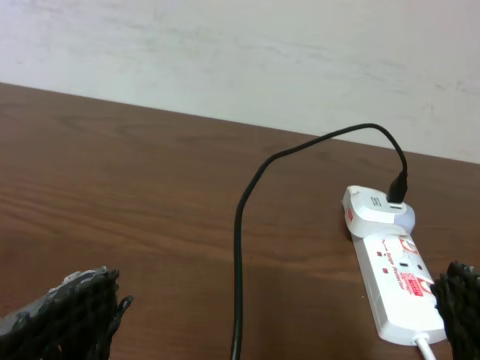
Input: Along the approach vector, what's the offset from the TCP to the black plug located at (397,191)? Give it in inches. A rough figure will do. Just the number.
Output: 9
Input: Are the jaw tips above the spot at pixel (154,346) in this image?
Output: yes
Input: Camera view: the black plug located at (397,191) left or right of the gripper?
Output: right
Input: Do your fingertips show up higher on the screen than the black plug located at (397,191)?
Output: no
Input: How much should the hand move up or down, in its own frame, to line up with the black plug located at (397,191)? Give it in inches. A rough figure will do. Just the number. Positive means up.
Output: -3
